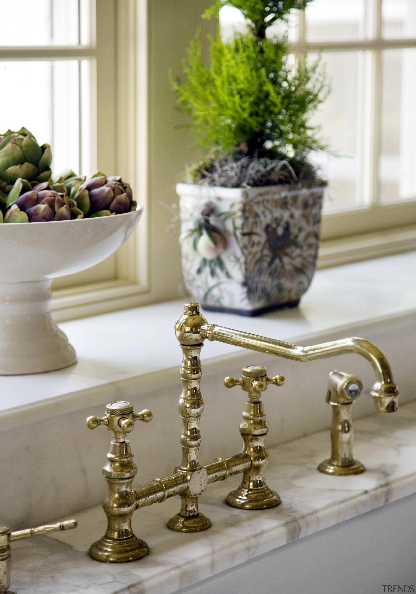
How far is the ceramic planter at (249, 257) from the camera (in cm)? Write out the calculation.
Edge pixels: (180, 248), (318, 248)
Physical span: about 18.9 cm
Apparent span = 318 - 180 = 138 px
Focal length: about 1640 px
Distance from the camera = focal length * physical span / apparent span = 1640 * 18.9 / 138 = 224.6 cm
